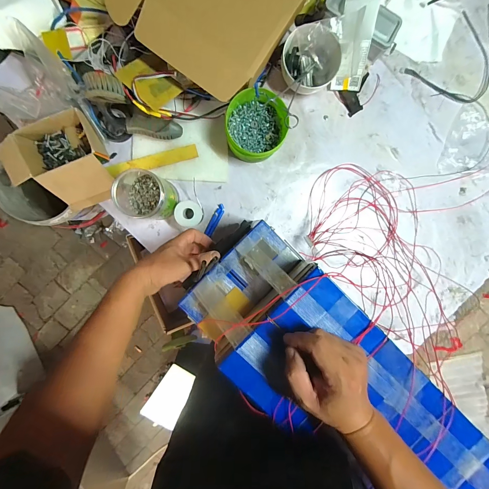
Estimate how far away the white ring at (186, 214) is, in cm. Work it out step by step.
Edges: (173, 214), (203, 214)
True size ≈ 6.2 cm
Size in the image = 203 − 173 = 30 px
Focal length ≈ 260 px
Depth = focal length × true size ÷ size in the image = 260 × 6.2 ÷ 30 = 53.7 cm
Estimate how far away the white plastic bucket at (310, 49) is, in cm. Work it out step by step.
Edges: (311, 23), (311, 94)
True size ≈ 14.4 cm
Size in the image = 94 − 23 = 71 px
Depth = focal length × true size ÷ size in the image = 260 × 14.4 ÷ 71 = 52.7 cm
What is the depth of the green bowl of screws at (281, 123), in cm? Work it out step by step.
Edges: (253, 87), (253, 162)
True size ≈ 14.7 cm
Size in the image = 162 − 87 = 75 px
Depth = focal length × true size ÷ size in the image = 260 × 14.7 ÷ 75 = 51.0 cm
